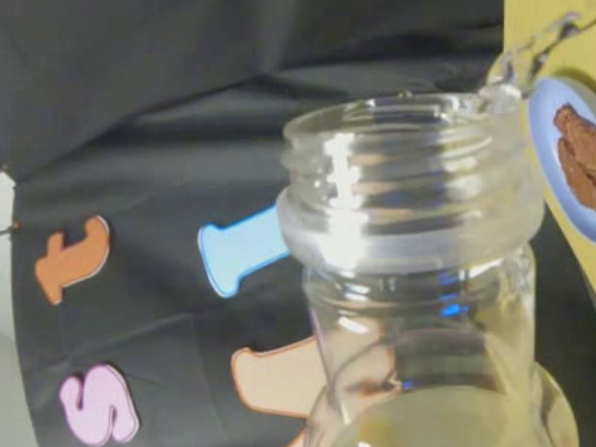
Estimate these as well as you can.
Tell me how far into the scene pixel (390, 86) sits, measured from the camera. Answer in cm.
It's roughly 109.7 cm from the lens.
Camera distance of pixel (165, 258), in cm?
It's about 113.0 cm away.
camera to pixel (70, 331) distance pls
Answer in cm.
It's about 119.8 cm away.
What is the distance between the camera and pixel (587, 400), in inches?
The depth is 24.2 in.
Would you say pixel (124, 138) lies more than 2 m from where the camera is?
no
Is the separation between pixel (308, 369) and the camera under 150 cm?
yes
